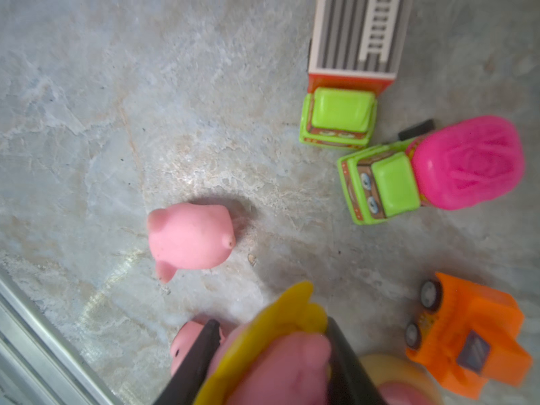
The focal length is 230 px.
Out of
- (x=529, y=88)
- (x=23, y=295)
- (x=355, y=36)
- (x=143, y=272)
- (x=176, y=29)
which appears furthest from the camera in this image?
(x=23, y=295)

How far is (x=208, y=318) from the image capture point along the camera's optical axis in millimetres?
139

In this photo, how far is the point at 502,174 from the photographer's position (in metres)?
0.069

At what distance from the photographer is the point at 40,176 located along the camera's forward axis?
144 mm

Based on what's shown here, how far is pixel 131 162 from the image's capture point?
13.0 cm

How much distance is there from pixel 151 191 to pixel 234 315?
0.083 meters

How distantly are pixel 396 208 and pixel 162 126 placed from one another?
0.386 feet

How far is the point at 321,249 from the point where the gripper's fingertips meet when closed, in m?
0.046

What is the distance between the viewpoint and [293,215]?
4.62 inches

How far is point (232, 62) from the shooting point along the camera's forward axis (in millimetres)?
109

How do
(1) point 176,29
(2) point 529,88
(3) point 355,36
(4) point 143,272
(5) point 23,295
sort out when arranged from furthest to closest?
(5) point 23,295 > (4) point 143,272 > (1) point 176,29 > (2) point 529,88 > (3) point 355,36

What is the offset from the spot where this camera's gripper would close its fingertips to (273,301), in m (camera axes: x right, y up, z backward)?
(0.004, -0.002, -0.034)

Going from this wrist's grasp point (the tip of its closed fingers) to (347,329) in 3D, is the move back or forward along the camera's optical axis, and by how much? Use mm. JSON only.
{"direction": "forward", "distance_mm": 29}

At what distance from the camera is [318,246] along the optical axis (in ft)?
0.387

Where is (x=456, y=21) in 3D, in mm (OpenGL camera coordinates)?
(74, 67, -91)

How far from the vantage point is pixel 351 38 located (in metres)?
0.067

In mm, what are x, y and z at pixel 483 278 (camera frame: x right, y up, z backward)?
(98, -33, -106)

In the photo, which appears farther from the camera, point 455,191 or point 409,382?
point 409,382

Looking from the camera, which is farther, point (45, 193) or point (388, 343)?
point (45, 193)

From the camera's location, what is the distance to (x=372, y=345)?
122mm

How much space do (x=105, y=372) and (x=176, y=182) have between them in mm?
149

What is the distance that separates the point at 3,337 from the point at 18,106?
17.5 cm

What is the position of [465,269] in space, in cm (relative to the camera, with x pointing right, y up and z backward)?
(9.1, -2.9, -10.7)

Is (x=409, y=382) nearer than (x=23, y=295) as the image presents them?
Yes

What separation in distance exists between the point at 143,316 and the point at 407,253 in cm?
16.0

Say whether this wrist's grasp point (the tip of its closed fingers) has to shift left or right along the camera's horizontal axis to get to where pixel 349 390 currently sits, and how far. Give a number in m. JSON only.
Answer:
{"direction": "right", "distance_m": 0.023}

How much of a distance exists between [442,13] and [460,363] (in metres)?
0.129
